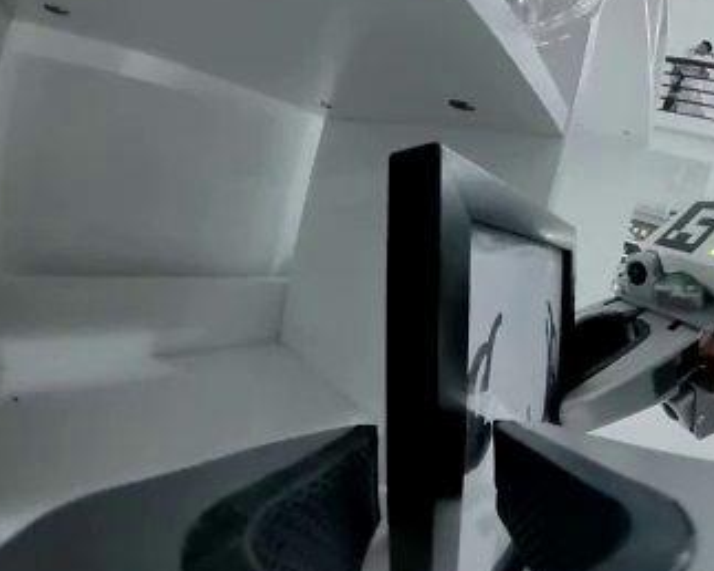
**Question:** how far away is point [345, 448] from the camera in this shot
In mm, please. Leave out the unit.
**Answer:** 82

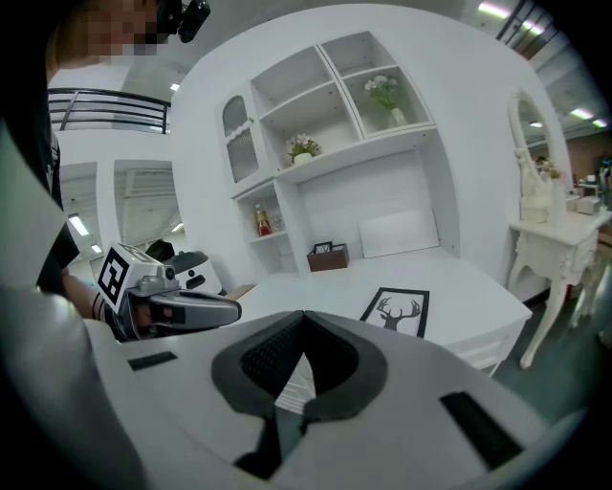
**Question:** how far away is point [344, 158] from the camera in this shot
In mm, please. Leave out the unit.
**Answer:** 582

